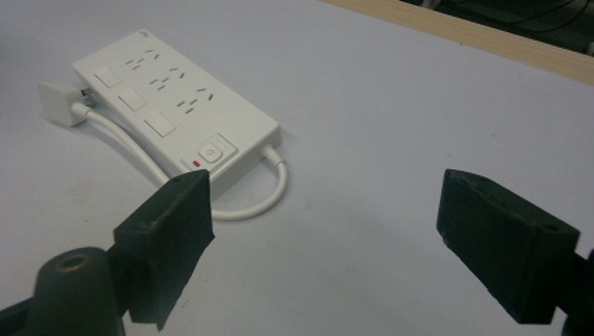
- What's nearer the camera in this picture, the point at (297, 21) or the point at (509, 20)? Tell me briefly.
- The point at (297, 21) is closest.
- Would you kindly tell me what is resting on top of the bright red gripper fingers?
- The gripper fingers are actually dark, nearly black, rather than bright red, and nothing is resting on them.
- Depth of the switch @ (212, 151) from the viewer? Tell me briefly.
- It's 236 mm away.
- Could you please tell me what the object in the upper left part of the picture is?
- A white power strip.
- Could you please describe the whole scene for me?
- A white power strip with its cord and plug lies on a pale, smooth tabletop with a light wood-coloured edge. Two dark gripper fingers reach in from the lower left and lower right, with an empty gap between them. Some dark cables can be seen beyond the table's edge at the top right.
